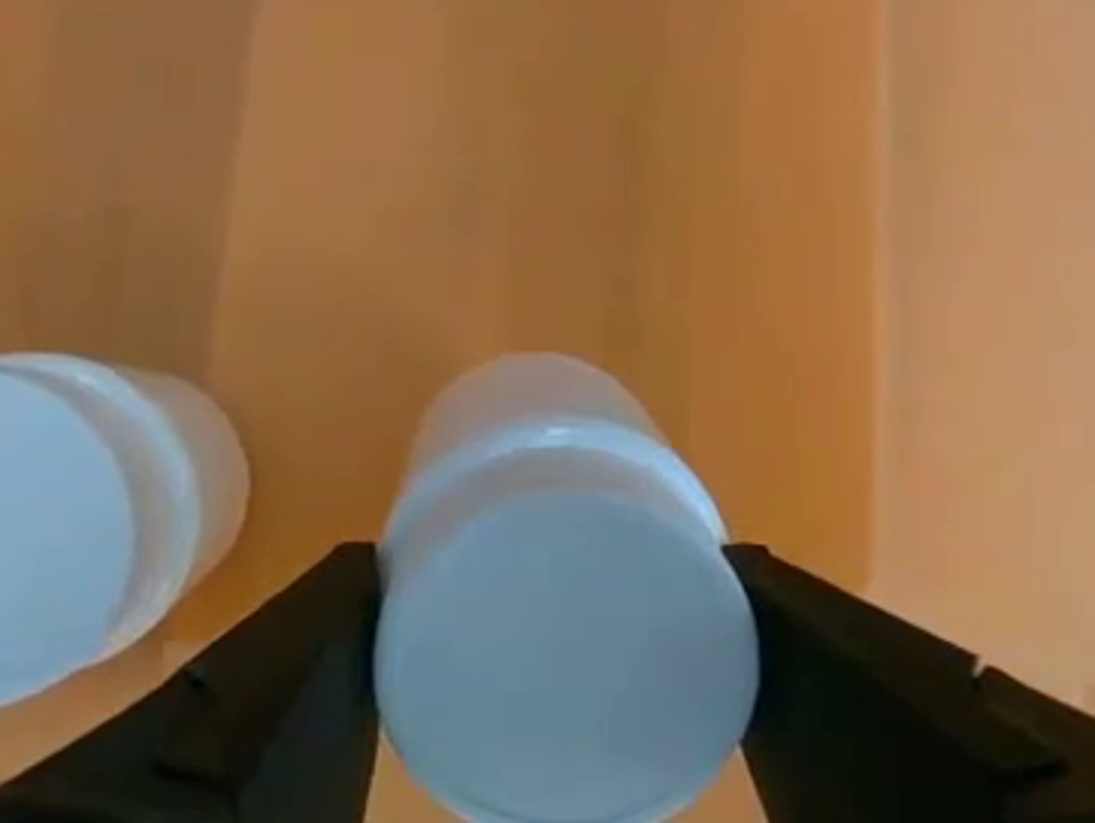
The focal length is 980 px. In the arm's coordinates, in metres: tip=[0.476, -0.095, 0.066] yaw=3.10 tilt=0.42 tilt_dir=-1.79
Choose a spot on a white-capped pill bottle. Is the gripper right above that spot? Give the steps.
White-capped pill bottle: pixel (561, 636)
Where the gripper would land: (564, 579)
Offset right in the picture ≈ -0.005 m
Offset up in the picture ≈ -0.002 m
Picture right, in the arm's axes = (cos(yaw), sin(yaw)) = (cos(3.10), sin(3.10)) = (-0.999, 0.042)
Picture up, in the arm's axes = (-sin(yaw), cos(yaw)) = (-0.042, -0.999)
Move = offset right × picture right + offset up × picture up = -0.005 × (-0.999, 0.042) + (-0.002) × (-0.042, -0.999) = (0.005, 0.002) m
Target = tip + move = (0.476, -0.095) + (0.005, 0.002) = (0.481, -0.093) m
Distance to move = √(0.005² + 0.002²) = 0.005 m
Lined up (within 0.02 m)? 0.005 < 0.02, so yes
